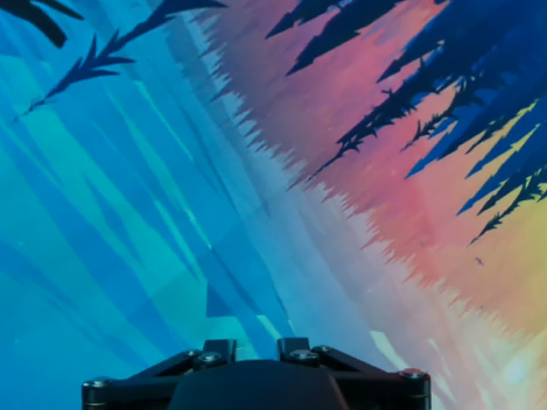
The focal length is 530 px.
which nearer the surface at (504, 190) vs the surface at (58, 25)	the surface at (58, 25)
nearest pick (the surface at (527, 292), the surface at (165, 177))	the surface at (165, 177)
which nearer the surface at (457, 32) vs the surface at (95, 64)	the surface at (95, 64)
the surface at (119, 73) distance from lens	9.3 inches
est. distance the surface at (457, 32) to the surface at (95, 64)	7.9 inches
